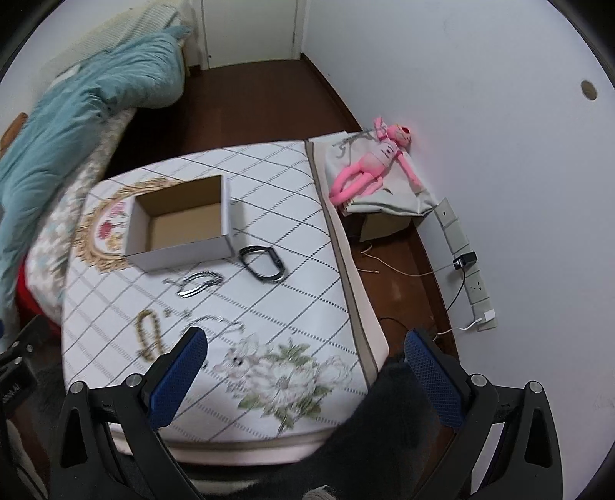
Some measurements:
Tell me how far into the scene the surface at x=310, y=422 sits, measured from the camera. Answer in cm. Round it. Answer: Approximately 28 cm
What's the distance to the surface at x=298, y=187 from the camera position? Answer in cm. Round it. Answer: Approximately 43 cm
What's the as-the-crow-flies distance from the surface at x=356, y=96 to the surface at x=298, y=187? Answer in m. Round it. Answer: Approximately 0.97 m
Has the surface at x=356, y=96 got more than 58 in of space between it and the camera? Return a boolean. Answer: False
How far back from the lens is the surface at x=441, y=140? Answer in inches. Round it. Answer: Approximately 23 in
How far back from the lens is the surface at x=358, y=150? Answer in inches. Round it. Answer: Approximately 32 in
